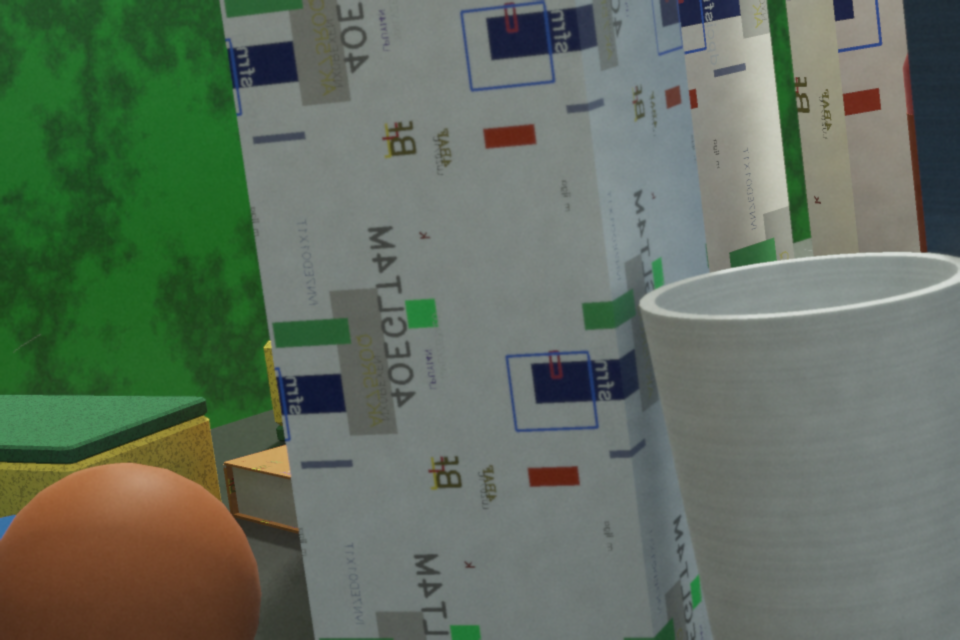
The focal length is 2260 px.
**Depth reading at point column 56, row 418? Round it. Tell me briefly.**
77 centimeters or so.

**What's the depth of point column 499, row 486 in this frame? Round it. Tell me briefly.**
Looks like 48 centimeters.

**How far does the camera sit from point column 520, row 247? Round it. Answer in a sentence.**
The camera is 46 centimeters from point column 520, row 247.

